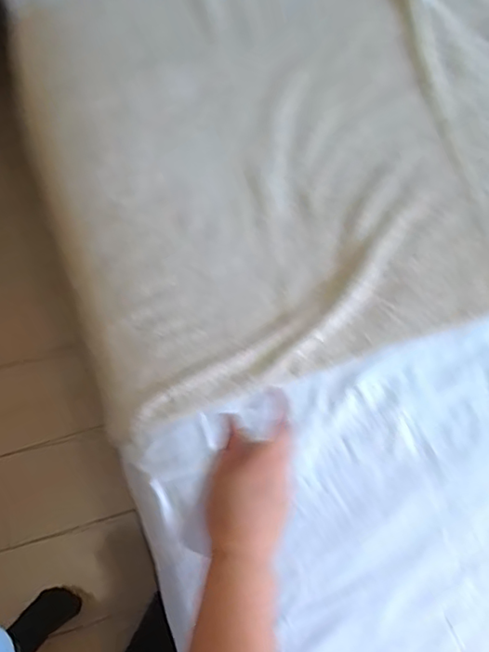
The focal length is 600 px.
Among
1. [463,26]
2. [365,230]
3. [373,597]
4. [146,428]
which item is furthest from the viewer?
[463,26]

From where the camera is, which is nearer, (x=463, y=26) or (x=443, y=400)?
(x=443, y=400)

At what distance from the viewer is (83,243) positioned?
88.1cm

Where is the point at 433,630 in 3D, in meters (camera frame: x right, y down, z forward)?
(0.237, 0.381, 0.690)

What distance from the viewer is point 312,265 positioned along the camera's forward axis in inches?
34.67

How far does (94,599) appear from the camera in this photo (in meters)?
1.151

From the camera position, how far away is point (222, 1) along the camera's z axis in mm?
1003

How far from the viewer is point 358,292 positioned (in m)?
0.860

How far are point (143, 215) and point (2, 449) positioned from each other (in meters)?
0.666

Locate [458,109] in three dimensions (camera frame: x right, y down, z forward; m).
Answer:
(0.319, -0.309, 0.990)

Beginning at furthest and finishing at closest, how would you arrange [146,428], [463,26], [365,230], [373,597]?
[463,26], [365,230], [146,428], [373,597]

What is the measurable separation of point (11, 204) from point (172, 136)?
710mm

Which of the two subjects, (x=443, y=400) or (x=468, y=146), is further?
(x=468, y=146)

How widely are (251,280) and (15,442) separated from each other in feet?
2.295

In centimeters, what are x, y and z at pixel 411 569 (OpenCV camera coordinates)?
(21.2, 31.2, 71.8)

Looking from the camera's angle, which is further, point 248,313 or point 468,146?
point 468,146

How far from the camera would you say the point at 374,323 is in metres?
0.848

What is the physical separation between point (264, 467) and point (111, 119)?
0.662m

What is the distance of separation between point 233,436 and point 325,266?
46.3 centimetres

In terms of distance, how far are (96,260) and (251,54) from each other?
396 millimetres

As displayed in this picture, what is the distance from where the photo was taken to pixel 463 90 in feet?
3.289

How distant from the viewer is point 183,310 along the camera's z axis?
83.3cm

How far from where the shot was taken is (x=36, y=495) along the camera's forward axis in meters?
1.208
